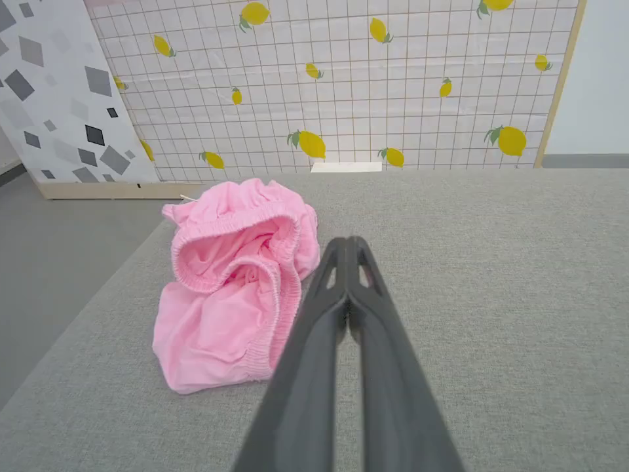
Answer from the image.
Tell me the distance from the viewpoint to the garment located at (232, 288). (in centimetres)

26.4 cm

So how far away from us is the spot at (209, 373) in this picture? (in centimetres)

24.2 cm

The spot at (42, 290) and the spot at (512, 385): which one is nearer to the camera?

the spot at (512, 385)

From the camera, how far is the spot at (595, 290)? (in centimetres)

25.6 cm

